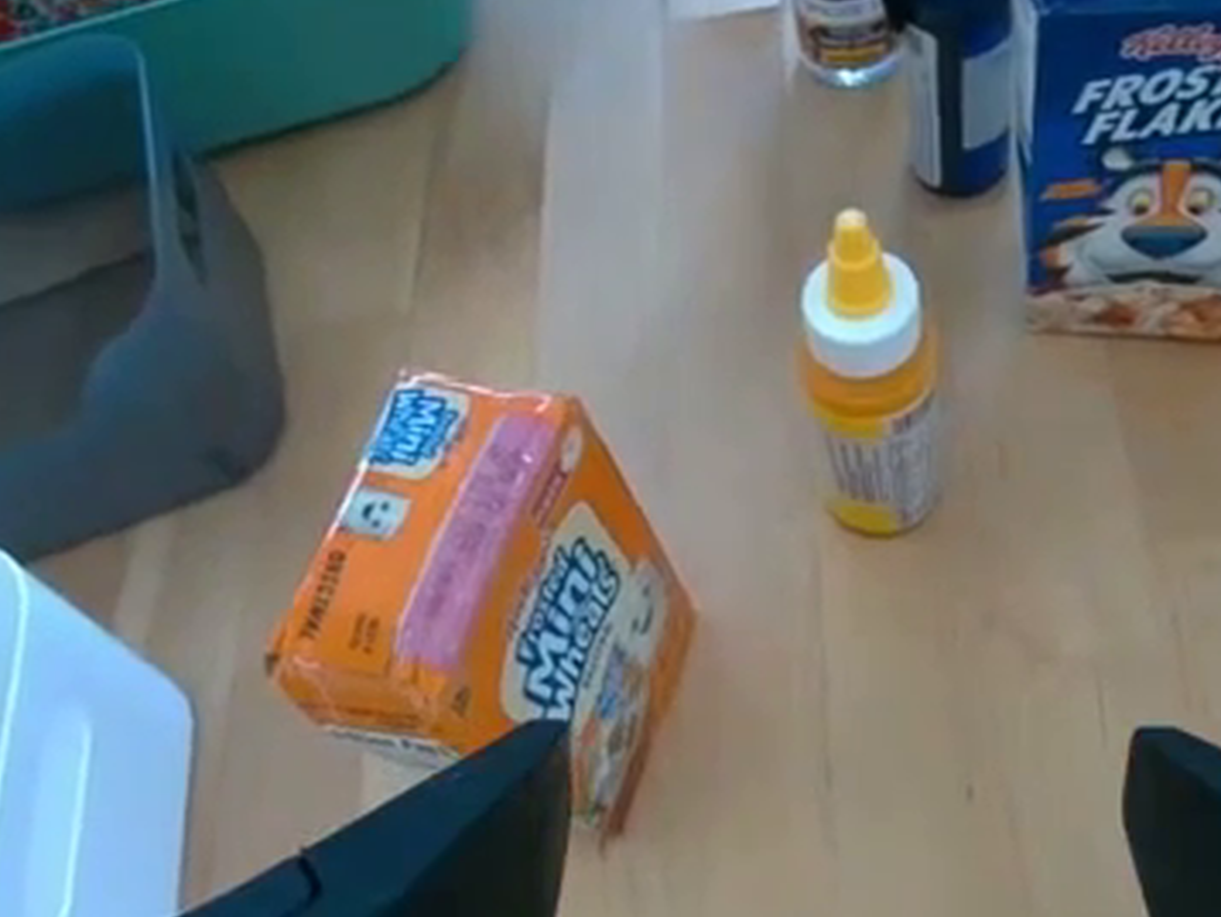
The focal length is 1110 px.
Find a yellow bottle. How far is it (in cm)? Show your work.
Pixel: (870, 381)
Edges: (805, 372), (938, 372)
Size in the image = 938 - 805 = 133 px
True size: about 3.3 cm
Distance = focal length * true size / size in the image = 1110 * 3.3 / 133 = 27.5 cm
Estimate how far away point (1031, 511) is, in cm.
33.0
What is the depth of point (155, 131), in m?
0.342
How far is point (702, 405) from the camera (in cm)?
36.3
